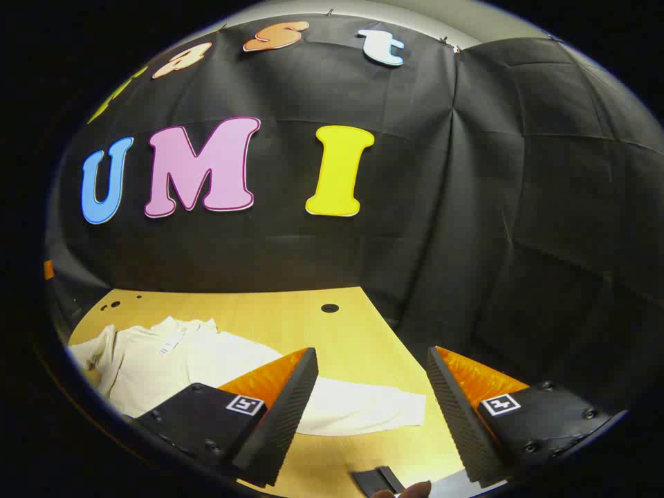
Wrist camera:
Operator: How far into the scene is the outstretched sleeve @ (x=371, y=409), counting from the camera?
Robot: The outstretched sleeve @ (x=371, y=409) has a depth from the camera of 26.7 cm.
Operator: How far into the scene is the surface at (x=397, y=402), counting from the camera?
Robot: The surface at (x=397, y=402) has a depth from the camera of 27.6 cm.
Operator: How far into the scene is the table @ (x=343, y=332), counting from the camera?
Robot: The table @ (x=343, y=332) has a depth from the camera of 51.5 cm.
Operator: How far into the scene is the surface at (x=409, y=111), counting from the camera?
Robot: The surface at (x=409, y=111) has a depth from the camera of 58.3 cm.
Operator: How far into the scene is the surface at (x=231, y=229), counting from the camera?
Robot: The surface at (x=231, y=229) has a depth from the camera of 61.9 cm.
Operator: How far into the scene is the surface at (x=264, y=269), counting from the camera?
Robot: The surface at (x=264, y=269) has a depth from the camera of 69.8 cm.
